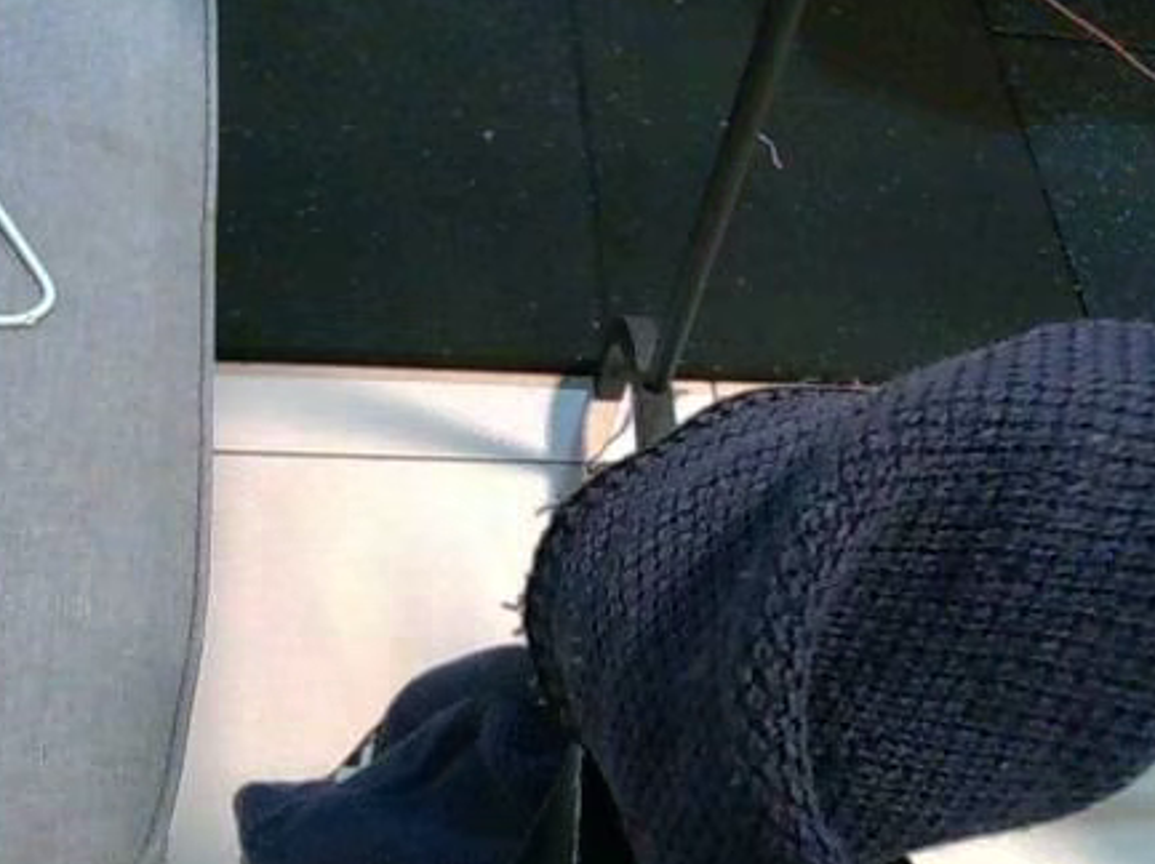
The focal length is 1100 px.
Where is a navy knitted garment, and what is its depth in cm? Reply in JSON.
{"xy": [849, 628], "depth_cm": 6.3}
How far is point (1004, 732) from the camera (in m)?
0.062
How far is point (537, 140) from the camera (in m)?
1.003
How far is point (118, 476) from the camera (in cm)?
40.2
